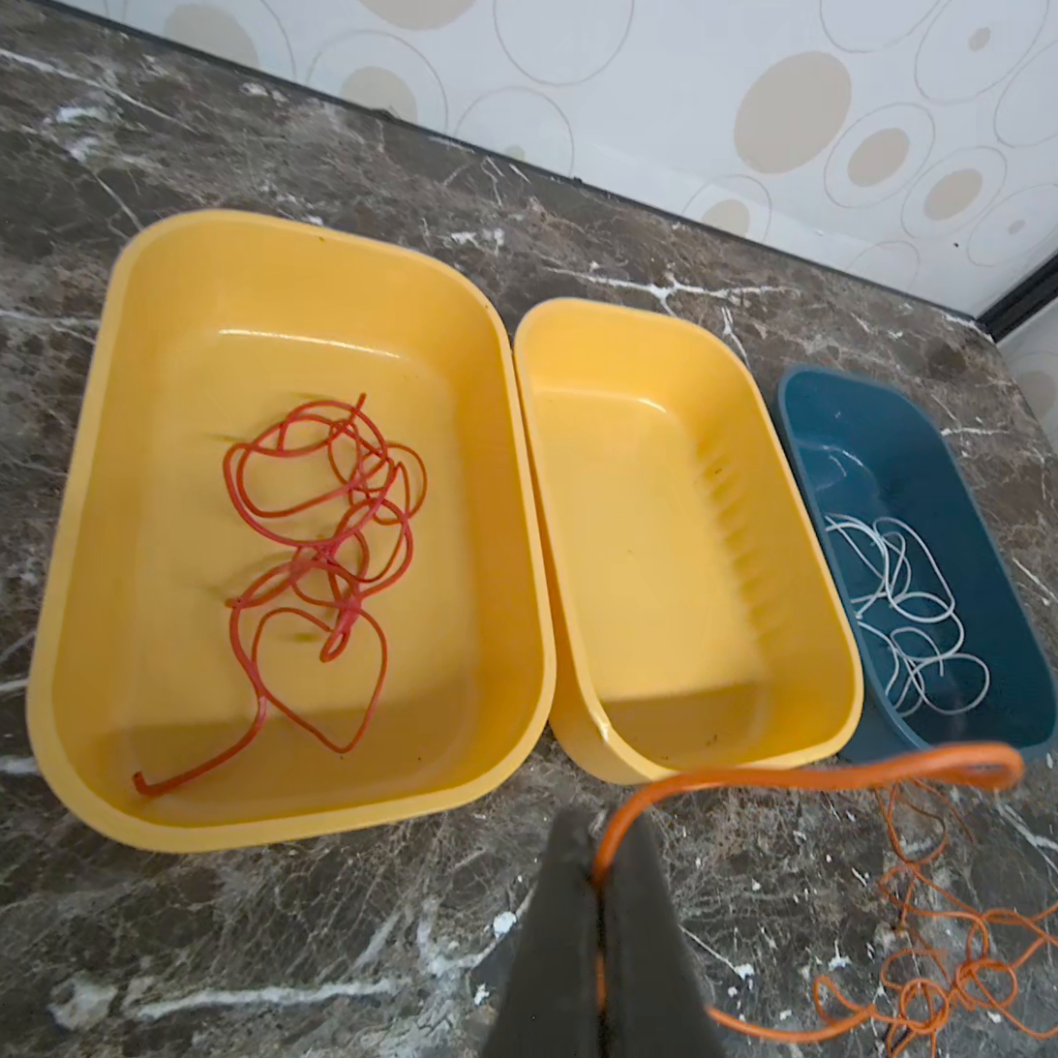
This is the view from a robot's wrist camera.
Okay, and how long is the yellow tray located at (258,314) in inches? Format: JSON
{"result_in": 9.7}
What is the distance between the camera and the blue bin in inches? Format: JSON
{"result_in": 20.3}
